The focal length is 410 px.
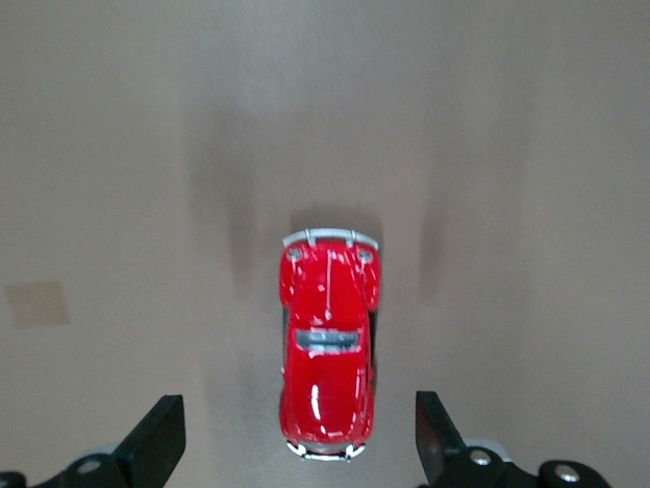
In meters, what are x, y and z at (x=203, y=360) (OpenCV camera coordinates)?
(-0.062, 0.059, 0.205)

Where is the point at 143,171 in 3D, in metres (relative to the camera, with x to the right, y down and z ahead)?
(-0.085, -0.034, 0.189)

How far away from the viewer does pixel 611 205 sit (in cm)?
18.5

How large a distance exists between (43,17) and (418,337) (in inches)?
8.85

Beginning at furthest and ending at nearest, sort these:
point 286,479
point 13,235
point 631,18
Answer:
point 286,479
point 13,235
point 631,18

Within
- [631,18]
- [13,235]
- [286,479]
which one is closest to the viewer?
[631,18]

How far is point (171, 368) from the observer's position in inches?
8.12

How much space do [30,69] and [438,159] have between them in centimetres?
18.8

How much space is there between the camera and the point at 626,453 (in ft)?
0.680

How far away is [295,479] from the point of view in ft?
0.708

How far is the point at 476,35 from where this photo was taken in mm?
174

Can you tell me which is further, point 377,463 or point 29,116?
point 377,463

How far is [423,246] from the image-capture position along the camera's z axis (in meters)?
0.192

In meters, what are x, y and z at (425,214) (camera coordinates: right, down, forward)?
(0.047, -0.014, 0.189)

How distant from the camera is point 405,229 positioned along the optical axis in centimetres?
19.1

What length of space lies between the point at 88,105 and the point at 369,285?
0.151 meters

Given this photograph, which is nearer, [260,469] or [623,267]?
[623,267]

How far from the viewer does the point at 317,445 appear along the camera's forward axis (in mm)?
182

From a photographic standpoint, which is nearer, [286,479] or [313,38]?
[313,38]

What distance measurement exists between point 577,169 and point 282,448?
201 mm

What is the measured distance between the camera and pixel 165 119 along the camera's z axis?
7.25 inches

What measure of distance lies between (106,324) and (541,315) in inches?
8.52

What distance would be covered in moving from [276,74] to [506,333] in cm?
16.4
